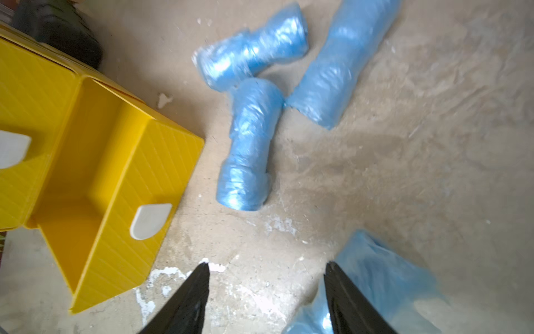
Q1. What's the image-vertical offset of the light blue roll seen at [229, 61] from the gripper's line in the wrist camera?
A1. 91 mm up

Q2. how far left or right do the fingers have to go to be in line with the light blue roll seen at [229, 61]
A2. 36 mm left

